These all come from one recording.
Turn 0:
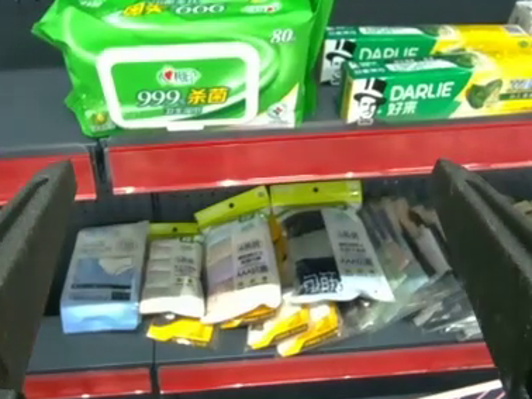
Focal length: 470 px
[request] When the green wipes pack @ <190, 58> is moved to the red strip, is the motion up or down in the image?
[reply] Down.
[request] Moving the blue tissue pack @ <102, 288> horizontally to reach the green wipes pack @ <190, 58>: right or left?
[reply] Right.
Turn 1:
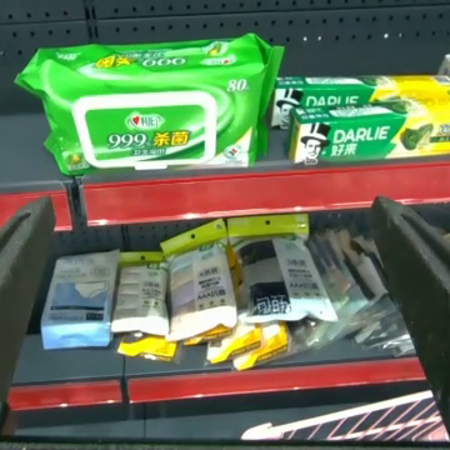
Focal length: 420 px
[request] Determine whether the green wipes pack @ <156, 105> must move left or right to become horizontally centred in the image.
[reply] Right.
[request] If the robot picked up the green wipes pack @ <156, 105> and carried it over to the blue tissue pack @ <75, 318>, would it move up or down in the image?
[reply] Down.
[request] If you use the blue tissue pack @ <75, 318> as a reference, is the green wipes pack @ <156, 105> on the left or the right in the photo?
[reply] Right.
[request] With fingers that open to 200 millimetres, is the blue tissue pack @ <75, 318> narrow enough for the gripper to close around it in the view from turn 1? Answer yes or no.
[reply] Yes.
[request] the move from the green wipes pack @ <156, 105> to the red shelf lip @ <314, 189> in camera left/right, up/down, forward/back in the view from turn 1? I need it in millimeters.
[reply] Right 148 millimetres, down 59 millimetres and forward 78 millimetres.
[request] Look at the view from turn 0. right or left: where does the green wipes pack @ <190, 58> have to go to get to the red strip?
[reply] Right.
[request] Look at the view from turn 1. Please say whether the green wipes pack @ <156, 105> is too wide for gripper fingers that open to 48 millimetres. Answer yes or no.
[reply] Yes.
